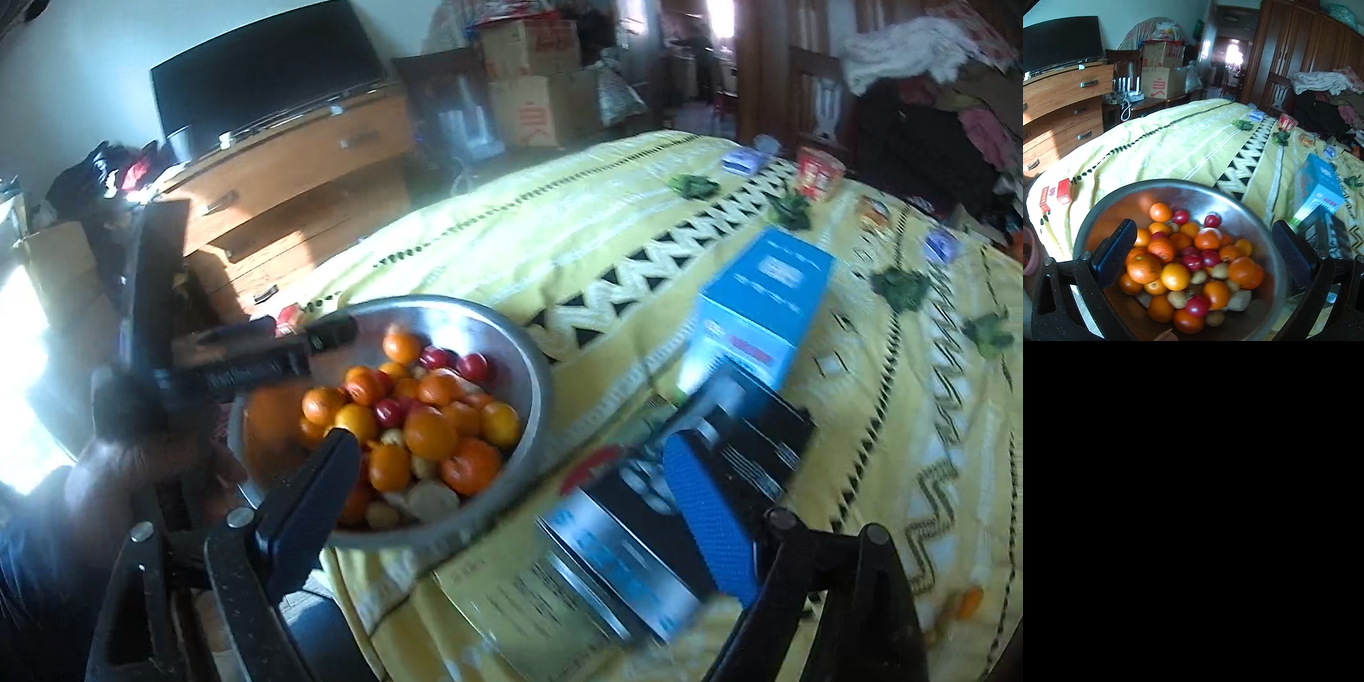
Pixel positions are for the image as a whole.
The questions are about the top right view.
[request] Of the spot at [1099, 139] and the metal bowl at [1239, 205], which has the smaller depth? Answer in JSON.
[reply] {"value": "metal bowl at [1239, 205]"}
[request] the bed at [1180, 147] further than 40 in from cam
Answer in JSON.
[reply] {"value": false}
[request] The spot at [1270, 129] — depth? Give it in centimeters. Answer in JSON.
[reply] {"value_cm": 90.0}
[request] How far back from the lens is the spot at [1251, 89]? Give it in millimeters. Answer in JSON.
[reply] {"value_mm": 1837}
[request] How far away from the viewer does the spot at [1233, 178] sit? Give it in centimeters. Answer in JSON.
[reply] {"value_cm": 45.1}
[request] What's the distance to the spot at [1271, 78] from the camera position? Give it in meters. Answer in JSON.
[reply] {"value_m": 1.624}
